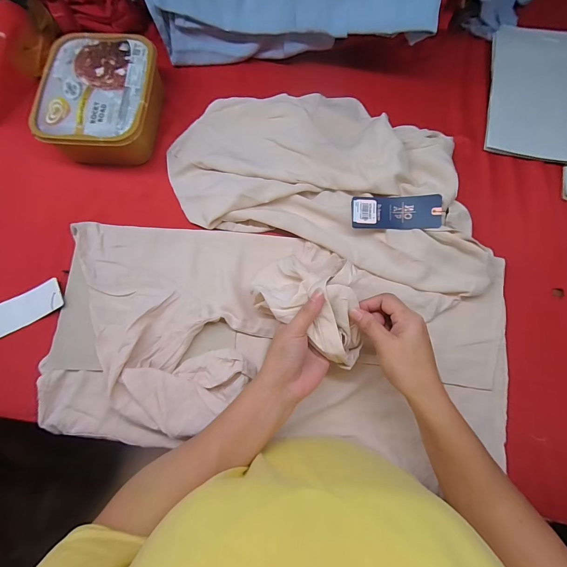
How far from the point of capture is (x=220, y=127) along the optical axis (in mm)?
506

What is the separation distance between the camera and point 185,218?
0.464 meters

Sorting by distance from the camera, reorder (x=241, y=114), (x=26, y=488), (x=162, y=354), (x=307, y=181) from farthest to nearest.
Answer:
(x=26, y=488)
(x=241, y=114)
(x=307, y=181)
(x=162, y=354)

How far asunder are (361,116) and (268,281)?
32.8 centimetres

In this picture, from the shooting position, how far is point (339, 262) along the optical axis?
429 mm

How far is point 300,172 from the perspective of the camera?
0.467 m

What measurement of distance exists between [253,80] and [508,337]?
57.8cm

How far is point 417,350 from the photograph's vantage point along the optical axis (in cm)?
29.7

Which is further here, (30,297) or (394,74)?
(394,74)

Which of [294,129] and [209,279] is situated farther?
[294,129]

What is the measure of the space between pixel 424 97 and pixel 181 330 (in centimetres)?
55.6

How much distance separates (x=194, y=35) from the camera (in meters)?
0.507

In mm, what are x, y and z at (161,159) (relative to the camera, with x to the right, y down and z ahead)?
(-203, -206, 499)

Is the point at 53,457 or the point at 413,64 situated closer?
the point at 413,64

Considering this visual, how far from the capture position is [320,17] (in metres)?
0.458

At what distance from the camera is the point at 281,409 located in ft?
1.038

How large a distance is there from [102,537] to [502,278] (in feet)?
1.751

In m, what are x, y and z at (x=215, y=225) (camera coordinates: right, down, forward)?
(-0.103, -0.087, 0.454)

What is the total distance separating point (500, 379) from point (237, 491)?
365mm

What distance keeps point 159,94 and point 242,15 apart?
0.597ft

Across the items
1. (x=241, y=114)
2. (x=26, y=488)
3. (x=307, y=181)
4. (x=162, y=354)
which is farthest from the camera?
(x=26, y=488)

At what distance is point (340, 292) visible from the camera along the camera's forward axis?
0.341 meters

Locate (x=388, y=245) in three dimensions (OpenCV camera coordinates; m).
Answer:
(0.149, -0.054, 0.426)
